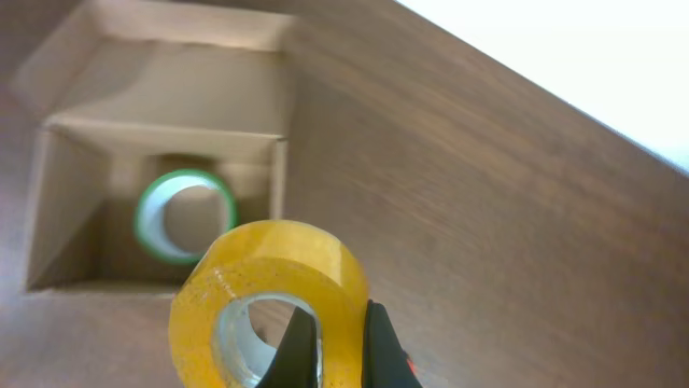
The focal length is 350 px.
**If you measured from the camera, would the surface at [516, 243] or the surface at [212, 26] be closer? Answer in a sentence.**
Of the surface at [516, 243] and the surface at [212, 26], the one in front from the camera's view is the surface at [212, 26].

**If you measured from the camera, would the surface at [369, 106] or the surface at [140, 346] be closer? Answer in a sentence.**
Of the surface at [369, 106] and the surface at [140, 346], the one in front from the camera's view is the surface at [140, 346].

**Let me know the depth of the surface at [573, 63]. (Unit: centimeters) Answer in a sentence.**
In this image, the depth of the surface at [573, 63] is roughly 41.6 cm.

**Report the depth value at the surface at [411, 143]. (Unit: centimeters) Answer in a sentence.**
The distance from the camera to the surface at [411, 143] is 43.5 cm.

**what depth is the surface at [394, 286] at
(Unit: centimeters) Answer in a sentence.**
The depth at the surface at [394, 286] is 40.5 cm.

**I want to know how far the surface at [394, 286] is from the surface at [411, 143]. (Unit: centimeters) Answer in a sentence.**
Measured in 3D, the distance from the surface at [394, 286] to the surface at [411, 143] is 17.3 cm.

